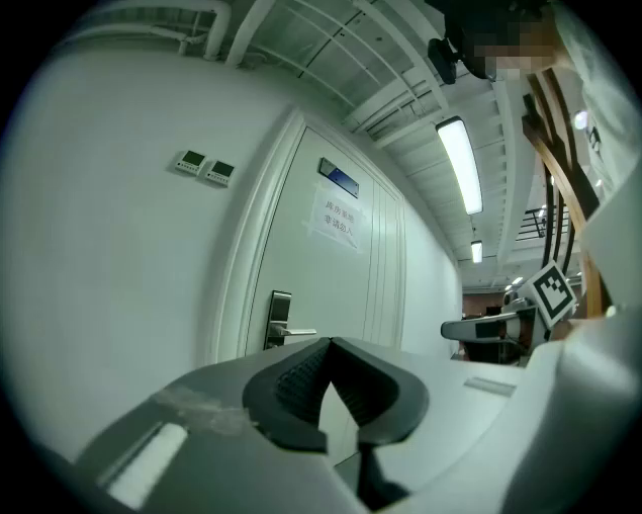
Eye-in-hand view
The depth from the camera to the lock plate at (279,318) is 49.2 centimeters.
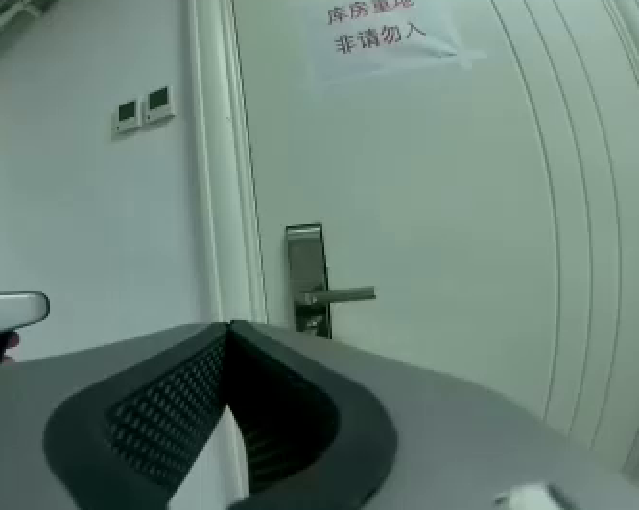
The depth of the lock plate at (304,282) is 56.6 centimeters.
